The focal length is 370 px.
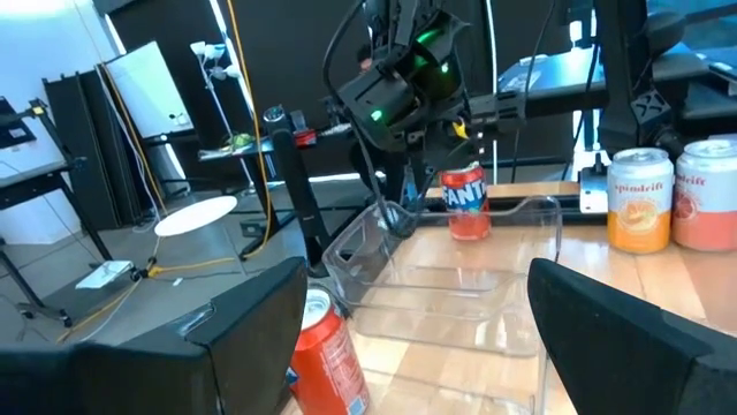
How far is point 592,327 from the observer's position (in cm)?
7.5

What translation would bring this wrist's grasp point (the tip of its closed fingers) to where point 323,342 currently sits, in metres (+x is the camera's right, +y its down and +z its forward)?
(-0.049, 0.086, 0.188)

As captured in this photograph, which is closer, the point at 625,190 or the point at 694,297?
the point at 694,297

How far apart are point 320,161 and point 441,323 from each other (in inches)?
131.62

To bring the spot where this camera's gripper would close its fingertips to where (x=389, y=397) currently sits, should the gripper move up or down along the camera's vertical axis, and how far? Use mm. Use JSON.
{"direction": "down", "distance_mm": 165}

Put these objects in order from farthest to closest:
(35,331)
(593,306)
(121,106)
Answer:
1. (121,106)
2. (35,331)
3. (593,306)

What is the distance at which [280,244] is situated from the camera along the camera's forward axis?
9.128 feet

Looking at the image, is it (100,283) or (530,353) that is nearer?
(530,353)

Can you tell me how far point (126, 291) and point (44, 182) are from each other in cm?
94.7

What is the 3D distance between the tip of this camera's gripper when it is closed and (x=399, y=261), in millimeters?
491

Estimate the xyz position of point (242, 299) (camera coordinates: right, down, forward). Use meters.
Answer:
(-0.027, 0.018, 0.078)

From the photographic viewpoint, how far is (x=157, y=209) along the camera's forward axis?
13.745 ft

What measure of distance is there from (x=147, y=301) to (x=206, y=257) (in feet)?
1.802

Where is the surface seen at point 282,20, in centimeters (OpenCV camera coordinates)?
(-78.1, -166.7, 324.1)

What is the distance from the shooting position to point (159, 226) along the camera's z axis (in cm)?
178.2

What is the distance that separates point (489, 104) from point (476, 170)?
0.115 meters

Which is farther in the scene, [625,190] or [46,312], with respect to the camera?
[46,312]

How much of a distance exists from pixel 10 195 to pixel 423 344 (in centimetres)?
321.3

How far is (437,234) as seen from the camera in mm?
647

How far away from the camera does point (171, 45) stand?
386.7 centimetres

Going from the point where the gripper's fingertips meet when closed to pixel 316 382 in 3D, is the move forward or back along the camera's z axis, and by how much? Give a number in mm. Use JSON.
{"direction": "forward", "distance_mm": 198}

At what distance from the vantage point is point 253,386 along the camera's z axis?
76mm

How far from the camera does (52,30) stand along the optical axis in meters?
3.766

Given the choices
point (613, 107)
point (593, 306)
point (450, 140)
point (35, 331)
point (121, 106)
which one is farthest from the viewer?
point (121, 106)

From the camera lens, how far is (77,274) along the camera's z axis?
2.990 metres

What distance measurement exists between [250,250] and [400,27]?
8.762ft

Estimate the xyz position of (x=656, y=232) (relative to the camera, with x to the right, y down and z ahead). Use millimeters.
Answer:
(349, 26, 452)
